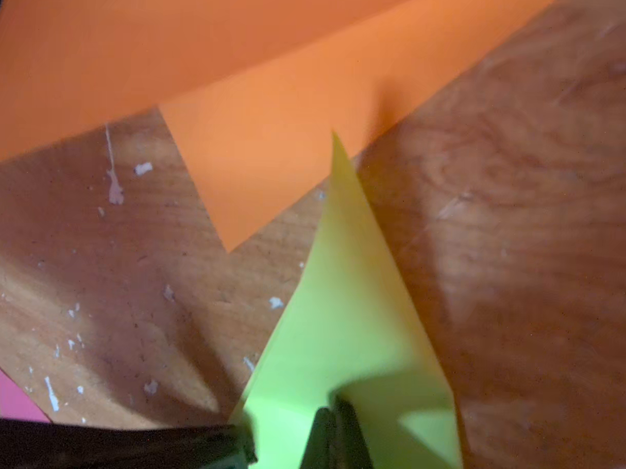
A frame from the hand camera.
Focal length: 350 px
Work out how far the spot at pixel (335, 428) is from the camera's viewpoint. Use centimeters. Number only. 8.4
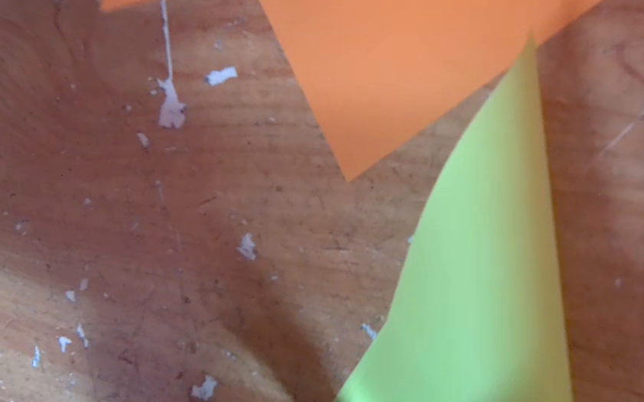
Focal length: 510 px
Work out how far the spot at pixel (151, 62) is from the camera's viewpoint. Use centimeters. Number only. 16.3
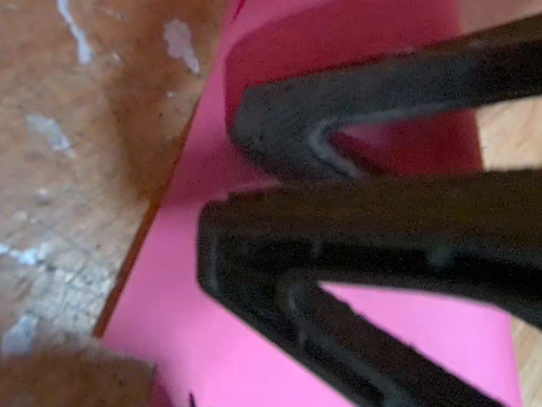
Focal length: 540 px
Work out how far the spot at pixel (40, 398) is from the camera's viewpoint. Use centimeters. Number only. 8.4
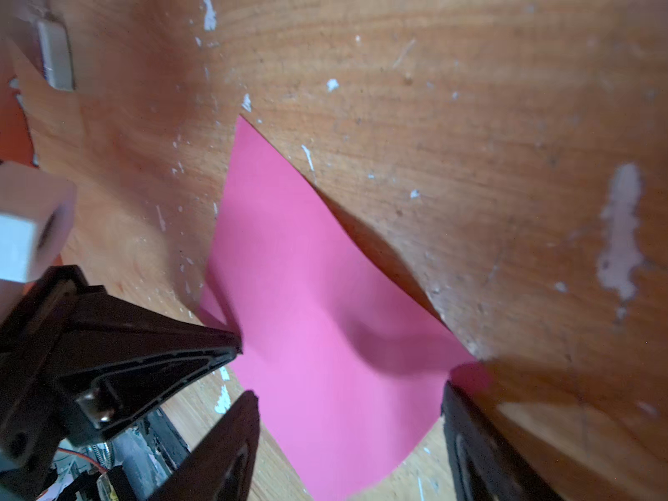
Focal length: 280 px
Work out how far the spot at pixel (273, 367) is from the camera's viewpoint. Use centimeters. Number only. 16.4
